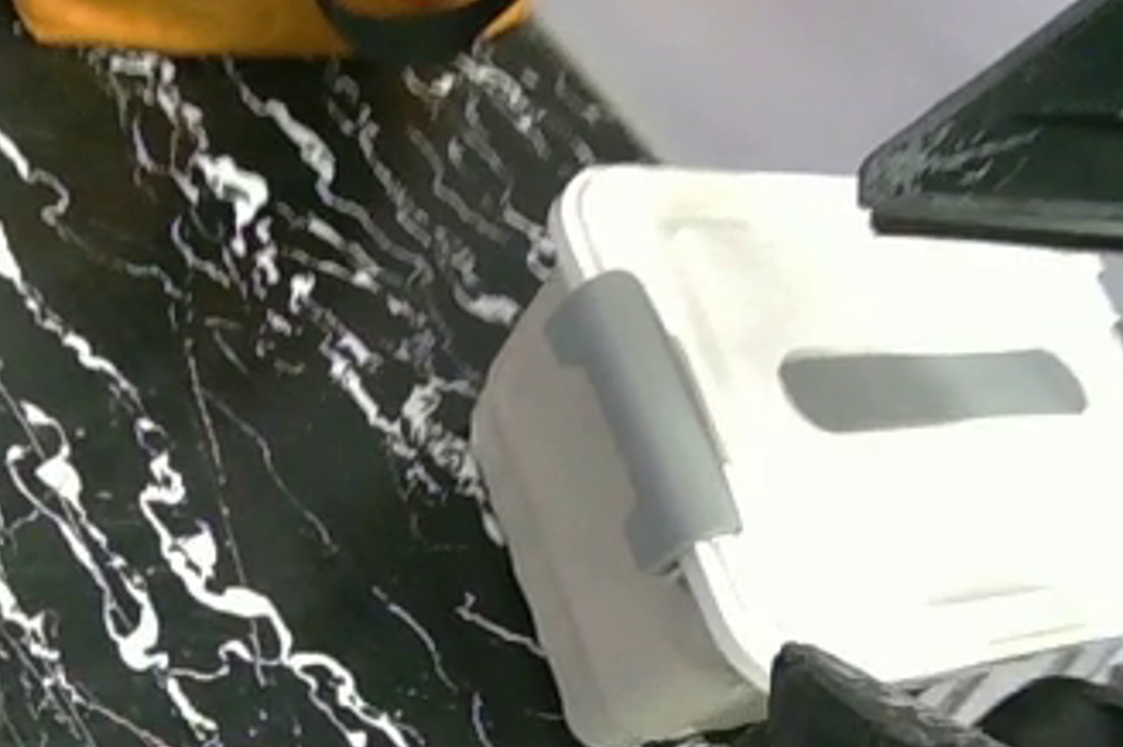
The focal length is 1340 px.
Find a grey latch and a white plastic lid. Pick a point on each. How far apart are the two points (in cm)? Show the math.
Grey latch: at (611, 334), depth ≈ 47.1 cm
White plastic lid: at (998, 529), depth ≈ 48.9 cm
Offset in the image plane ≈ 16.2 cm
Depth offset = 48.9 - 47.1 = 1.8 cm
Distance = √(offset in the image plane² + depth offset²) = √(16.2² + 1.8²) = 16.3 cm
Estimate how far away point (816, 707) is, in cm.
13.3
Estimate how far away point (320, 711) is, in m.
0.524
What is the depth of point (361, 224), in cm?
66.1
